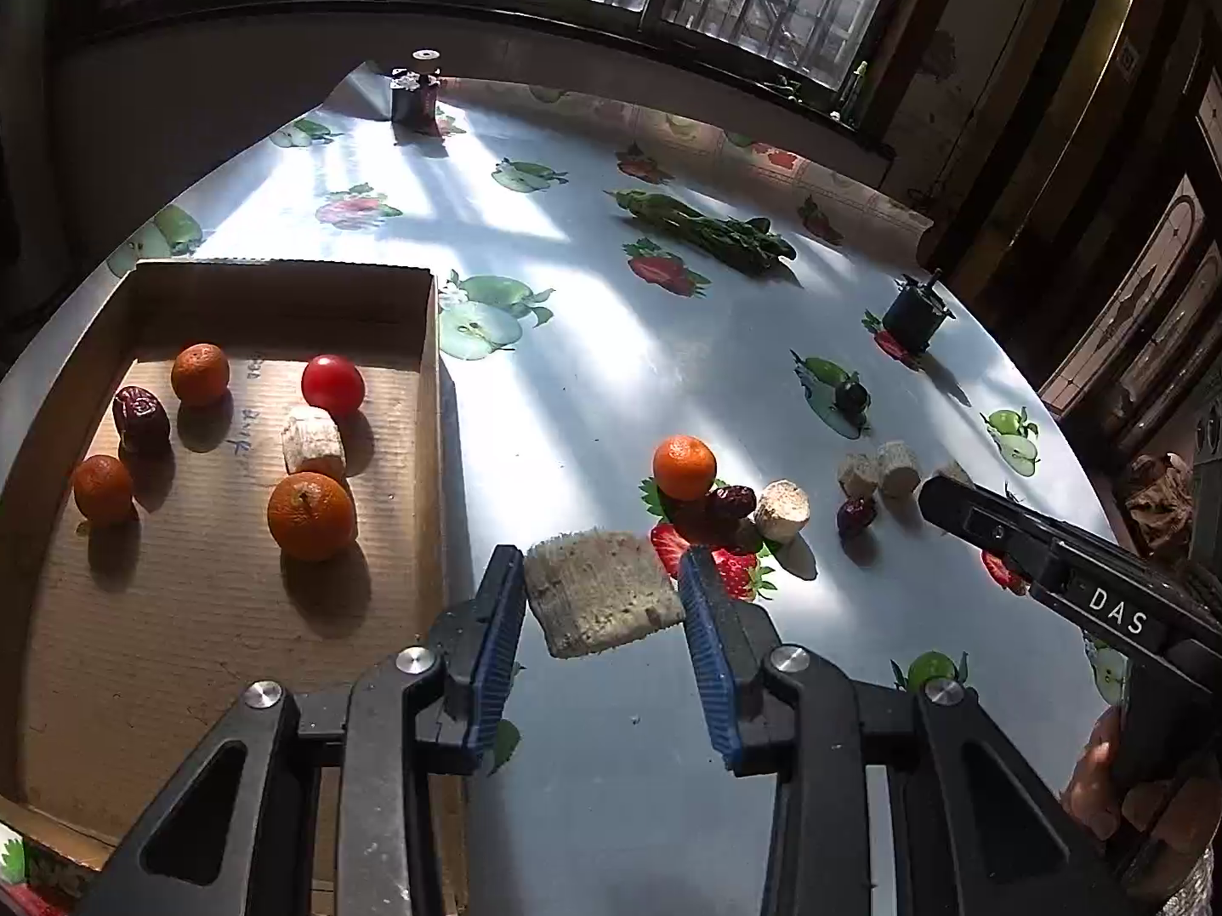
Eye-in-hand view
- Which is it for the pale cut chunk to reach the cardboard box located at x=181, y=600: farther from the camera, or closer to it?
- Farther
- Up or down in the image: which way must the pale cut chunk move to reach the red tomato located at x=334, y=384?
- Up
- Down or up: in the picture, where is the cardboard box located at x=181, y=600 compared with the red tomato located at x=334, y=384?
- Down
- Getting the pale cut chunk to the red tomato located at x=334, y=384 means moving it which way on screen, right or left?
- Left
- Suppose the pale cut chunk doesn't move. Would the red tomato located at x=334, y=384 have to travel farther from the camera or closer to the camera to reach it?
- Closer
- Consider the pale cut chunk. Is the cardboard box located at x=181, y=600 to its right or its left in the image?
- Left
